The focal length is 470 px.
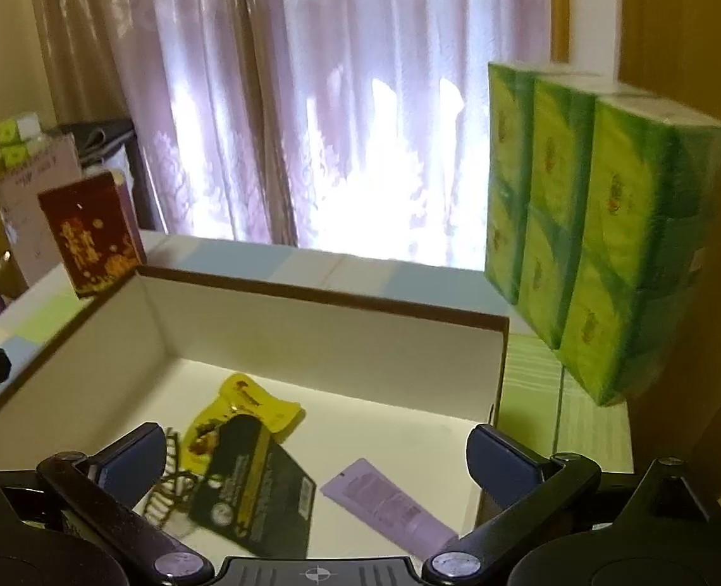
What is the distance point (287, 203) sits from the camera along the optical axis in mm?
1504

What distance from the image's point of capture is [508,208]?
489mm

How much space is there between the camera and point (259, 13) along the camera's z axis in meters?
1.177

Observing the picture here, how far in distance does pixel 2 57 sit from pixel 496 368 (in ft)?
6.871

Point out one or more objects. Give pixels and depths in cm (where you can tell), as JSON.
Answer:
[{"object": "black card package", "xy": [255, 491], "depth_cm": 27.6}, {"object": "watch", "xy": [170, 478]}, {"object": "pouch", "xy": [249, 406]}, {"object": "tube", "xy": [388, 504], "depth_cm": 31.2}]

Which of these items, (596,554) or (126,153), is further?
(126,153)

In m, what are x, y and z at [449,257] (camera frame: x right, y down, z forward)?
(0.295, -0.117, 1.540)

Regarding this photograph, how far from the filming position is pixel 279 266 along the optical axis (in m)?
0.615

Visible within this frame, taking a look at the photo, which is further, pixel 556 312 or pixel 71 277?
pixel 71 277

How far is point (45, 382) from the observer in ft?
1.046

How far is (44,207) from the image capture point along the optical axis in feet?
1.569

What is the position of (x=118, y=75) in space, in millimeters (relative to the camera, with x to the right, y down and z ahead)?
(-871, -820, 1448)

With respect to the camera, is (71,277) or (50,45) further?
(50,45)

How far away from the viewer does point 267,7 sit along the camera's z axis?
116.7 cm

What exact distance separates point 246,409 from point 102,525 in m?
0.356

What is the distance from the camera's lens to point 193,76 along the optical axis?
1357mm

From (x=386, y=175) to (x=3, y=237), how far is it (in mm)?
1146

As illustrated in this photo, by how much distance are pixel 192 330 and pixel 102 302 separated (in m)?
0.095
